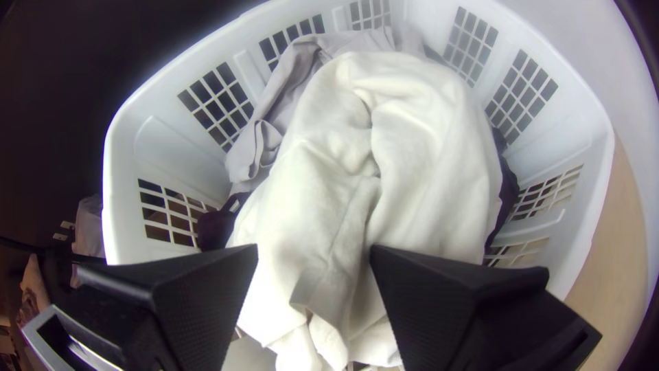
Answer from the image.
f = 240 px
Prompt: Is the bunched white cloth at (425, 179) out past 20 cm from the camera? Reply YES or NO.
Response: NO.

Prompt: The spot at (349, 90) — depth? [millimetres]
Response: Around 133 mm.

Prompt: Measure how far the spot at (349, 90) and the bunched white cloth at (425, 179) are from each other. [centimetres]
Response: They're about 6.9 cm apart.

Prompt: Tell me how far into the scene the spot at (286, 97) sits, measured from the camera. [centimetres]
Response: I'd say 33.6 cm.

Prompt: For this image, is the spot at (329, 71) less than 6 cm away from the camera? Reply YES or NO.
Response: NO.

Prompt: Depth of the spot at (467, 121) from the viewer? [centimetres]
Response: It's roughly 10.5 cm from the lens.

